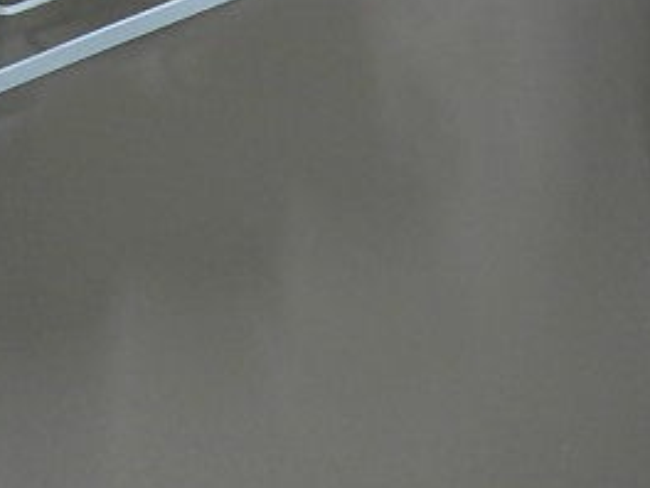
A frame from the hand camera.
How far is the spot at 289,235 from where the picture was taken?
17.3 inches.
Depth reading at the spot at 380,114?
17.8 inches.
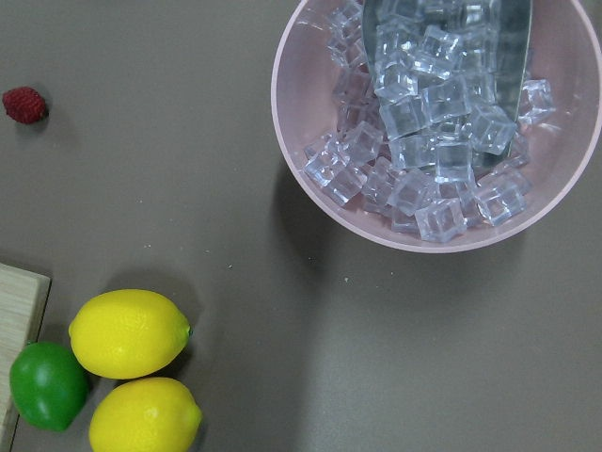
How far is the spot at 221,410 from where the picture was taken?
14.4 inches.
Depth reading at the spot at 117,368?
12.4 inches.
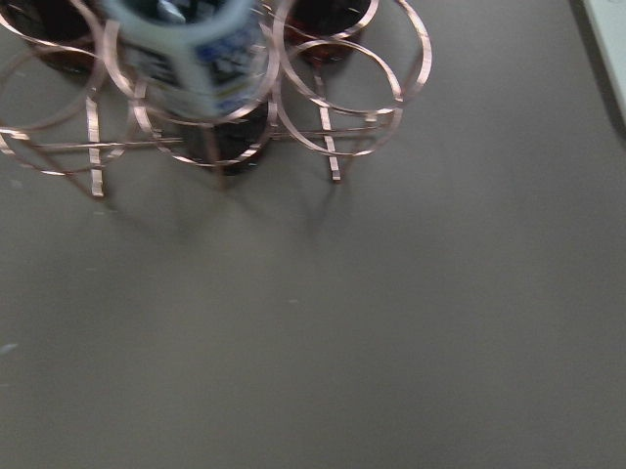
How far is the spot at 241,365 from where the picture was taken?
12.8 inches.
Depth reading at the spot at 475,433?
13.1 inches.
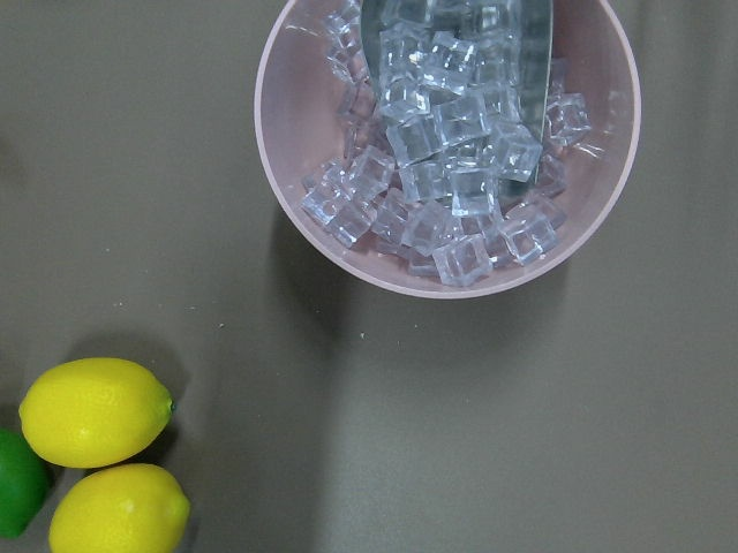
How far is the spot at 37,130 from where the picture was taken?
15.2 inches.
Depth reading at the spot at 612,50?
11.1 inches.
